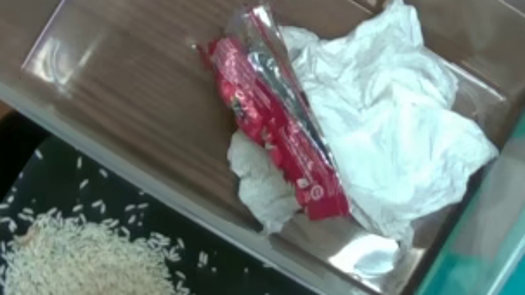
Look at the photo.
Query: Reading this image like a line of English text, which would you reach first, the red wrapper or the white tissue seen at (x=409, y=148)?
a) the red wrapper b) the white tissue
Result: a
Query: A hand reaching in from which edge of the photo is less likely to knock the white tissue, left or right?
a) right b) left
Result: b
